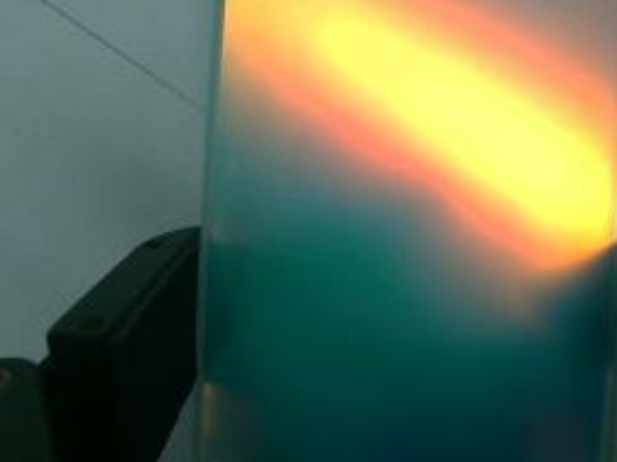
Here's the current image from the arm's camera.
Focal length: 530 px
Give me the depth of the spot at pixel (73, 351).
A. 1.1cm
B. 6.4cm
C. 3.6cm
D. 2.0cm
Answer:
B
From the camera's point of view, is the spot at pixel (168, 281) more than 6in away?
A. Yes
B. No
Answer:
B
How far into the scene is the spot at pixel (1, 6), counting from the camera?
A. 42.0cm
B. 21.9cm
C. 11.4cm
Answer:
C
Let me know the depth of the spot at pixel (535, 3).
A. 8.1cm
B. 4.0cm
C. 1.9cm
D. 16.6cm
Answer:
A
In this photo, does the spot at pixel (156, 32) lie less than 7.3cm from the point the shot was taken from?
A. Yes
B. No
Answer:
B
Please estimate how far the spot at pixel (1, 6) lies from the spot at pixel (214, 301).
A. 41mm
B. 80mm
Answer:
B
